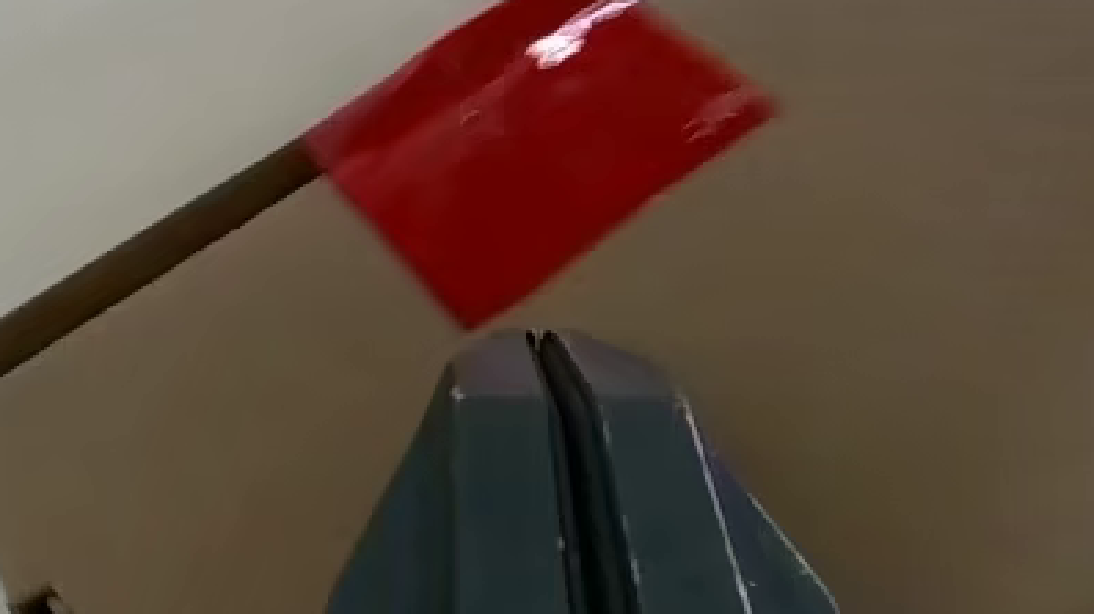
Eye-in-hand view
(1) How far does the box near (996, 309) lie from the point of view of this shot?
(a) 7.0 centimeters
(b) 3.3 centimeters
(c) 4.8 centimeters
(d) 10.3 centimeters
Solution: (d)
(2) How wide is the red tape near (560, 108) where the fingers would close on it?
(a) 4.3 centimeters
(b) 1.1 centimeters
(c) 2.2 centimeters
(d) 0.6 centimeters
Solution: (a)
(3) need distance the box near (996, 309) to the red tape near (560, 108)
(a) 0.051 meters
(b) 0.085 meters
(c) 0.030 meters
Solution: (a)
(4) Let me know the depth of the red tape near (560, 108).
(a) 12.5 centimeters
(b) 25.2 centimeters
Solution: (a)
